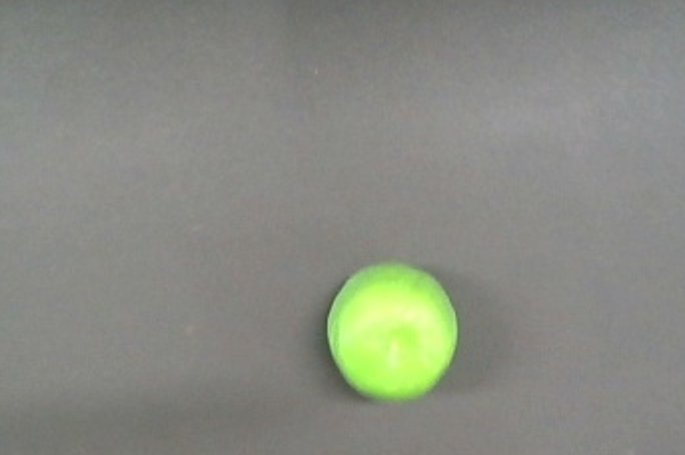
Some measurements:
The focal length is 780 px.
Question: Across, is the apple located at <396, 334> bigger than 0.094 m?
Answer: No.

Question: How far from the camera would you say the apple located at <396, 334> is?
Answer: 0.421 m.

